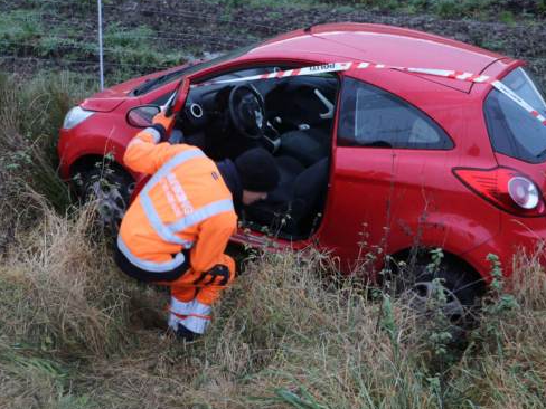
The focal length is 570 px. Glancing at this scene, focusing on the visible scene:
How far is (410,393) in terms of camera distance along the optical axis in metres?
2.63

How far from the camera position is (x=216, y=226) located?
287cm

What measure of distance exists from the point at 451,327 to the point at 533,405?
0.67 metres

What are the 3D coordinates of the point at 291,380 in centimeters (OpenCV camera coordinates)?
(9, 84, 274)

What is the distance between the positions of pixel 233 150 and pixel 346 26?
4.27ft

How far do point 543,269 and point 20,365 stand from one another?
9.34 feet

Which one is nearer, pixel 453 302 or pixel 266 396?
pixel 266 396

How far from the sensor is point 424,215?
3180 millimetres

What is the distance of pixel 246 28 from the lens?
28.1 ft

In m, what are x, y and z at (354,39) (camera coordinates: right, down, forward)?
(0.55, -1.12, 3.90)

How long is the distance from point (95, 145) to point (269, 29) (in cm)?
499

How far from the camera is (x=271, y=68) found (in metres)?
4.07

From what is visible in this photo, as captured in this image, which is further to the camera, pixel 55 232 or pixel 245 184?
pixel 55 232

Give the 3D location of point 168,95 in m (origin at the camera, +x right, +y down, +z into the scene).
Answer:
(-0.73, -0.77, 4.02)

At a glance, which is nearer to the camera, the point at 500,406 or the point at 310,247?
the point at 500,406

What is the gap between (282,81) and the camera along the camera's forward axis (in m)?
4.42

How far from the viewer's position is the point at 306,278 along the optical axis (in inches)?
130

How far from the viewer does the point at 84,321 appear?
3.21m

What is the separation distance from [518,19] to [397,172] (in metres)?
6.94

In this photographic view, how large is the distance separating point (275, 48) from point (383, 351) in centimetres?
212

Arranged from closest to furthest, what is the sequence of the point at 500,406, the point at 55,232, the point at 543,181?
the point at 500,406 → the point at 543,181 → the point at 55,232

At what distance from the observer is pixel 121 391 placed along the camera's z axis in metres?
2.96

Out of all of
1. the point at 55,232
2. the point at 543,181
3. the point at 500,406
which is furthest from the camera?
the point at 55,232
